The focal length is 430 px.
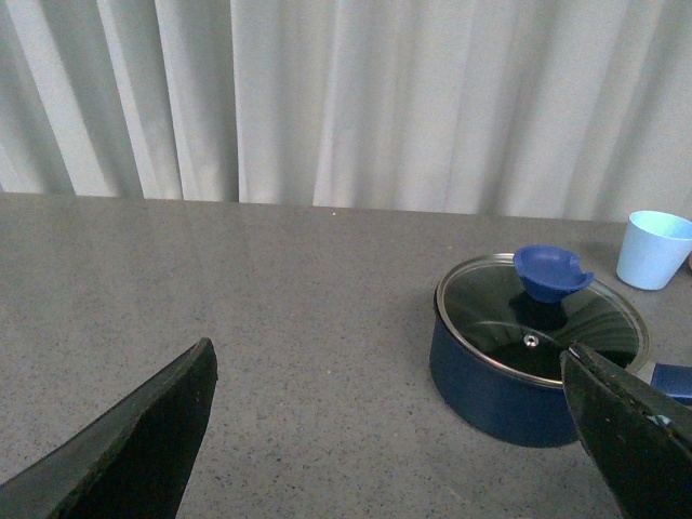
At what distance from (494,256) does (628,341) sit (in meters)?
0.14

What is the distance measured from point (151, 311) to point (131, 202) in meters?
0.34

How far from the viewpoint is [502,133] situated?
675mm

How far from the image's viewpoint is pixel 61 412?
0.38 m

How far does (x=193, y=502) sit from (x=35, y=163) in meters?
0.72

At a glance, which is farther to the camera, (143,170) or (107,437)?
(143,170)

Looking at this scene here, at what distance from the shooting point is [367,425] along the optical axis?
36.5cm

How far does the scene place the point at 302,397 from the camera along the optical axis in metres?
0.39

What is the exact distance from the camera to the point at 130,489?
6.8 cm

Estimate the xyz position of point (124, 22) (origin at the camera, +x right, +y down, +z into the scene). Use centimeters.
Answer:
(-30.2, -33.4, 58.5)

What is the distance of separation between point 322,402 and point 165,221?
45.8 centimetres

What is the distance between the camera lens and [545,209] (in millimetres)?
720

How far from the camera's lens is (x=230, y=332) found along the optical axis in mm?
467

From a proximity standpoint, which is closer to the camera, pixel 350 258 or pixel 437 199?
pixel 350 258

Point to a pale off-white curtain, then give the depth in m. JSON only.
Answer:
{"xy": [323, 98], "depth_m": 0.641}

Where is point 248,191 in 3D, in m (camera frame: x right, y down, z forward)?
(-0.164, -0.125, 0.730)

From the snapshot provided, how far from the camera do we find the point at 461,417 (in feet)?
1.24

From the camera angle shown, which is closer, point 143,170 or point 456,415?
point 456,415
